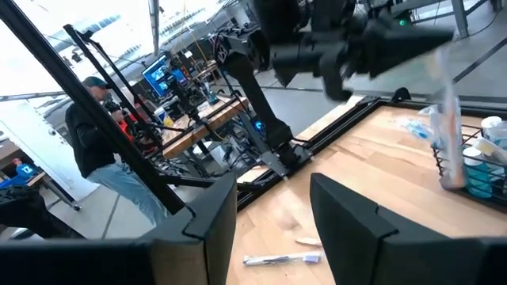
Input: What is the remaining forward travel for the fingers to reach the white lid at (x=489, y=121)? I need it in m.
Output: 0.264 m
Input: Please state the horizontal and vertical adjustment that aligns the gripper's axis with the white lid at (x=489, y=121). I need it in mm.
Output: right by 337 mm, down by 50 mm
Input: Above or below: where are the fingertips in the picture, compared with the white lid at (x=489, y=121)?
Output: below
